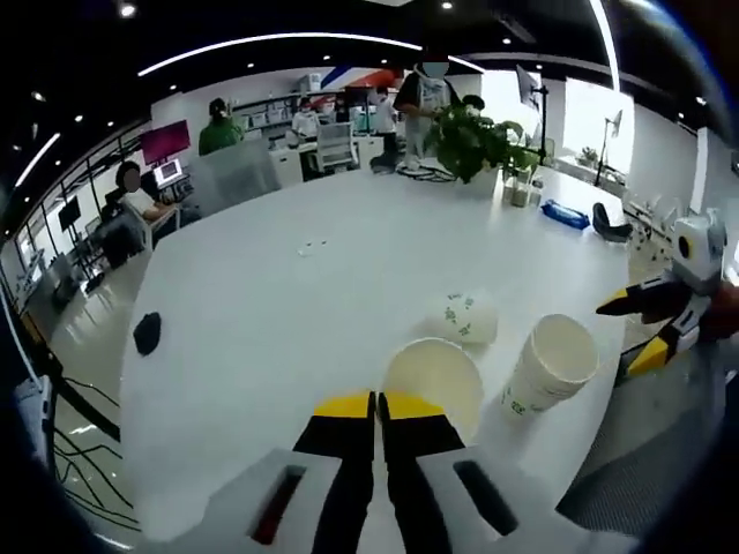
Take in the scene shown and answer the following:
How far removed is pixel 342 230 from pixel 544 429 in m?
0.548

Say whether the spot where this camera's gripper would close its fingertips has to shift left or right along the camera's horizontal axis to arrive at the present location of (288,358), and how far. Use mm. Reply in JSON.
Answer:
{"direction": "left", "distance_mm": 111}

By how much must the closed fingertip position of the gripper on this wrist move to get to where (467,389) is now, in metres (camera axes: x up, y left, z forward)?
(-0.020, -0.060, 0.010)

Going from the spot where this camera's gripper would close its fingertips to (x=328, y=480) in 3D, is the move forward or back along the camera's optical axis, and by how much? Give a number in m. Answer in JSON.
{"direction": "back", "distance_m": 0.080}

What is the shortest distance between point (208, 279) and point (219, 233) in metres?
0.255

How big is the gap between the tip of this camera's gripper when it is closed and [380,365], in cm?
16.7

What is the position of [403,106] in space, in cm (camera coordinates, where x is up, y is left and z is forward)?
(117.2, -19.0, 137.7)

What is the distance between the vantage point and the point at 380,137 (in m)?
2.858

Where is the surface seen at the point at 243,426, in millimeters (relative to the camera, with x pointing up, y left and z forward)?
(-171, 152, 211)

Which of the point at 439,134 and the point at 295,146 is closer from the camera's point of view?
the point at 439,134

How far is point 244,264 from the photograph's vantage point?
47.4 cm

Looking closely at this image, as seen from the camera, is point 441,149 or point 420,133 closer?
point 441,149

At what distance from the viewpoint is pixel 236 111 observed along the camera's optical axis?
3106 millimetres

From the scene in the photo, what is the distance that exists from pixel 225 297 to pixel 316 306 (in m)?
0.188

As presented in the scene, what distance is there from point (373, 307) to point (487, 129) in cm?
64.8

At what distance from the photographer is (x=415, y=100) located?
133.5 cm

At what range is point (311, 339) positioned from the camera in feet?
1.035

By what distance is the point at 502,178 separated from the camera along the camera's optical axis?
725 mm

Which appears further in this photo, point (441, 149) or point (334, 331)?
point (441, 149)

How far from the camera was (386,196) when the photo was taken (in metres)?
0.744

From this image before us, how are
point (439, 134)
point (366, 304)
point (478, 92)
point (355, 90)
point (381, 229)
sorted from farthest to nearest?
point (478, 92) → point (355, 90) → point (439, 134) → point (381, 229) → point (366, 304)

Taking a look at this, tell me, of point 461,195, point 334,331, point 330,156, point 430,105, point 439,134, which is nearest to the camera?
point 334,331

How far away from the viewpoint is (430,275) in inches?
16.33

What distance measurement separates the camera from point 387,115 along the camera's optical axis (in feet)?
11.153

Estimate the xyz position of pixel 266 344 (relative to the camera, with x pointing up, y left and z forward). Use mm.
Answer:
(-94, 154, 309)

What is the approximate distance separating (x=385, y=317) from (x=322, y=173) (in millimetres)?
2731

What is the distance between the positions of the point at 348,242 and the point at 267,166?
0.911 m
